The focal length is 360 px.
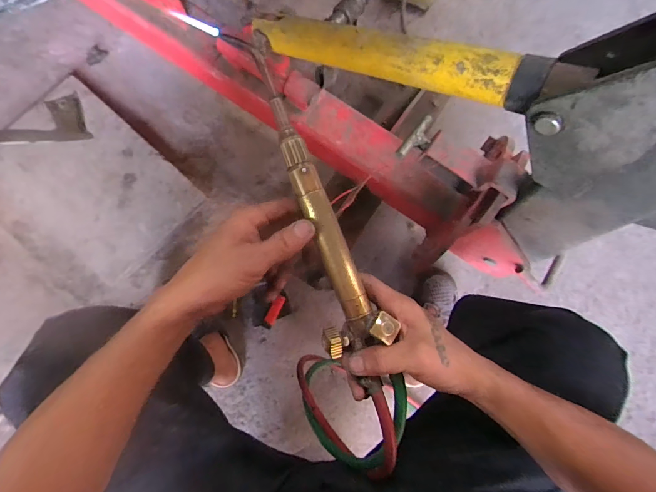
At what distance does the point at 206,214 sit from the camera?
0.819m

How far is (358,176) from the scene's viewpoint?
28.14 inches

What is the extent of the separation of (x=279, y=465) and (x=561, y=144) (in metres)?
0.528

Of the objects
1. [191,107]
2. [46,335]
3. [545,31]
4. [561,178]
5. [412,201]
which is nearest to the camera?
[46,335]

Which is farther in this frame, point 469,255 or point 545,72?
point 469,255

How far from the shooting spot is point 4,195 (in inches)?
32.04

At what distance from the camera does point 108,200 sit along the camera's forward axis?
31.52 inches

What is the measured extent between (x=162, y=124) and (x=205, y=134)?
4.39 inches

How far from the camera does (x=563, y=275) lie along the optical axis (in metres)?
0.890

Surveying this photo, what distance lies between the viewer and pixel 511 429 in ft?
1.099

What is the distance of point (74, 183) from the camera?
81.2cm

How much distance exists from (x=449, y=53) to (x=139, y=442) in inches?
20.85

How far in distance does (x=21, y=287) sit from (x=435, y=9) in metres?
1.199

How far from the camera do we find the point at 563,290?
907 millimetres

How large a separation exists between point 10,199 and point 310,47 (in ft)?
2.508

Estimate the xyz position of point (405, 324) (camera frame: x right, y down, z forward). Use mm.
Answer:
(69, 70, 325)

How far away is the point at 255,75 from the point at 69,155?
1.614 feet

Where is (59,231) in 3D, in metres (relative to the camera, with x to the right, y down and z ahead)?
(-0.580, -0.032, 0.787)

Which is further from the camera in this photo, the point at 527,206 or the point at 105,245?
the point at 105,245

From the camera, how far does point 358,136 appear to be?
695mm

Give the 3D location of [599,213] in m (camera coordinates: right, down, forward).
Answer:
(0.341, -0.041, 0.457)

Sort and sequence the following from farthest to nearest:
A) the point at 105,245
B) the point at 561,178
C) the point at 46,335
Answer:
the point at 105,245 → the point at 561,178 → the point at 46,335

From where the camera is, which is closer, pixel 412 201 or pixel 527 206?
pixel 527 206
